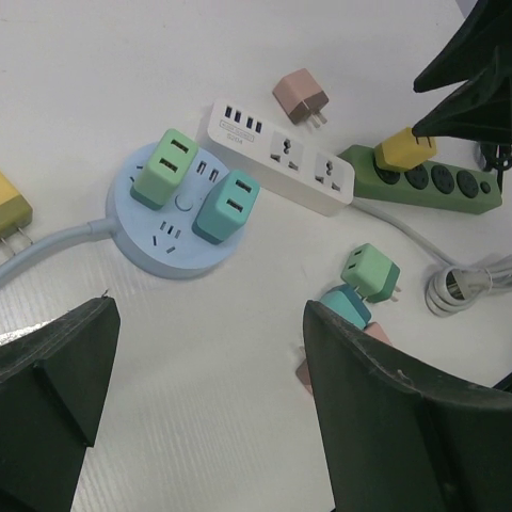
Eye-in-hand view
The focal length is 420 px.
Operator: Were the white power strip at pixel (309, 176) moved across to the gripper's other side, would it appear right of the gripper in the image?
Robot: no
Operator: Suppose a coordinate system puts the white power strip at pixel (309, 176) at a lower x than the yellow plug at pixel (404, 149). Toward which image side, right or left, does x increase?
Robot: right
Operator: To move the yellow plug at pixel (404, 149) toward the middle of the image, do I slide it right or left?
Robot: left
